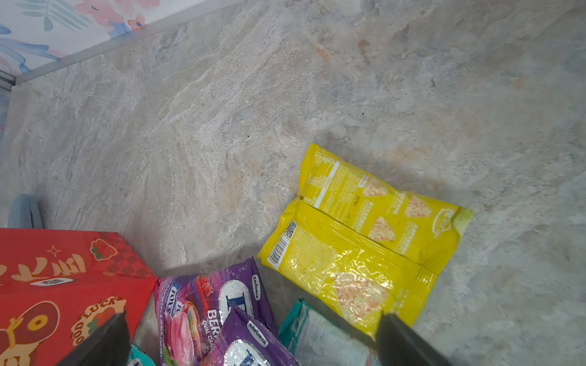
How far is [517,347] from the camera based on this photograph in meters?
0.227

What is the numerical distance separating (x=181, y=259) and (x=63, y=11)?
441mm

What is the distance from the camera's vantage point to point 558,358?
0.221 meters

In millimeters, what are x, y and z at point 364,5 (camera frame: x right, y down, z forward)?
(76, -184, 301)

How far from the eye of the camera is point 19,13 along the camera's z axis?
1.226 ft

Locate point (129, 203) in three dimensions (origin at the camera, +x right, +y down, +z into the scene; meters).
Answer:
(-0.243, 0.028, 0.350)

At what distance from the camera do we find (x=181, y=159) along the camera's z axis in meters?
0.338

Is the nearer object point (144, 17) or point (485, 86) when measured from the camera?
point (485, 86)

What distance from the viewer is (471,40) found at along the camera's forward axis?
26.8 cm

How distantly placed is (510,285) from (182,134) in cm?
37.1

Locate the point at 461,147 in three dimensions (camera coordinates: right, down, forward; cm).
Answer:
(14.7, -3.0, 25.7)

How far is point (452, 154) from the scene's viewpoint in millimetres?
258

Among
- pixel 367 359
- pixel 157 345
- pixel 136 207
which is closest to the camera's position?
pixel 367 359

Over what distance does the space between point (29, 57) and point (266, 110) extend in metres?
0.573

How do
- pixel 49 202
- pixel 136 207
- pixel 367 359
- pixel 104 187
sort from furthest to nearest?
pixel 49 202
pixel 104 187
pixel 136 207
pixel 367 359

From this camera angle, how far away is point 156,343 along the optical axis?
30.5cm

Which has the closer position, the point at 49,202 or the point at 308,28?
the point at 308,28

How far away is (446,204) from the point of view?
233mm

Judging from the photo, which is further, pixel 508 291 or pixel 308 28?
pixel 308 28

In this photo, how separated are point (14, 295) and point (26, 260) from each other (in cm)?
4.2

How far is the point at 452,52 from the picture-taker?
0.271 metres

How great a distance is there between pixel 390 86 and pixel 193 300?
0.296m

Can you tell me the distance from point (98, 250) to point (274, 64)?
0.303 meters
